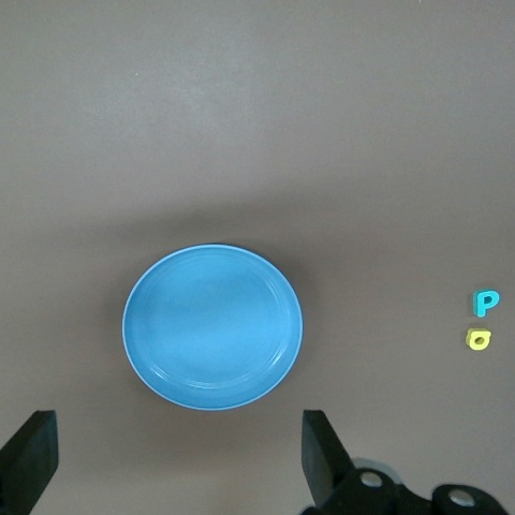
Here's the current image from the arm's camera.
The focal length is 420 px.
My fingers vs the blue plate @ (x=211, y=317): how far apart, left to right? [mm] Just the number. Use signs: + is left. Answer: -15
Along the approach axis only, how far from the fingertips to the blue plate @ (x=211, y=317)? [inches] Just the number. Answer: 12.0
